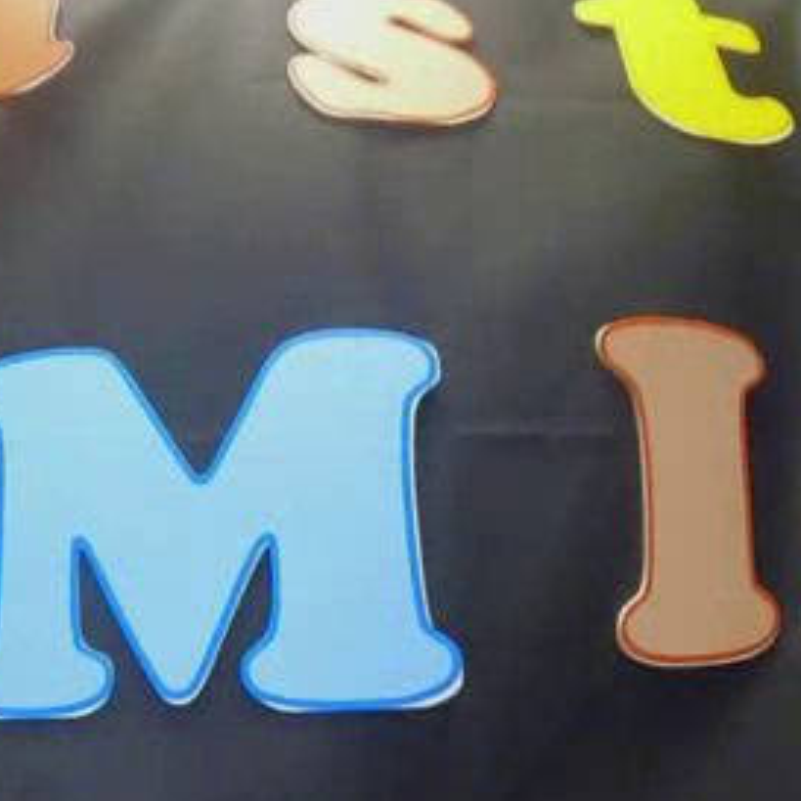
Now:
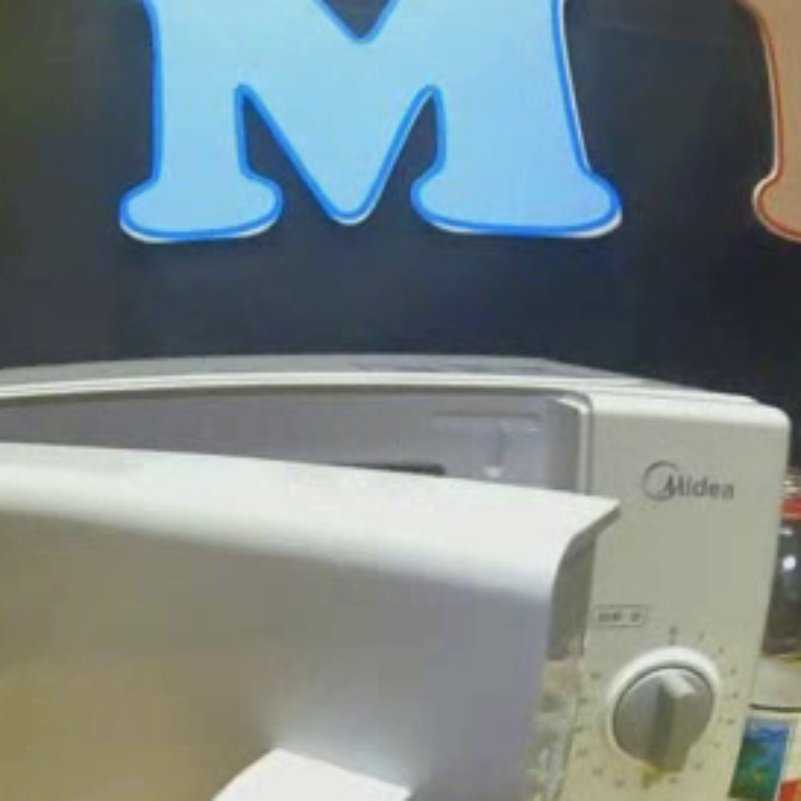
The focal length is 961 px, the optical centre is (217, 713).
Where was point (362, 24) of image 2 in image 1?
[203, 457]
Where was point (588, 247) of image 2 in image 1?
[427, 716]
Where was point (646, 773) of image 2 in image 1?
out of view
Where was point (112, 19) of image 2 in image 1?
out of view
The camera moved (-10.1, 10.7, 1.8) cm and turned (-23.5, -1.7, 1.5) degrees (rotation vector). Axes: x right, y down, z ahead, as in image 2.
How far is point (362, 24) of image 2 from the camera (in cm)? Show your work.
In image 1: (203, 457)
Lens distortion: too large to triangulate
Depth ≈ 50.5 cm
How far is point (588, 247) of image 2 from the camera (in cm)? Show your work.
In image 1: (427, 716)
Lens distortion: too large to triangulate
Depth ≈ 56.7 cm
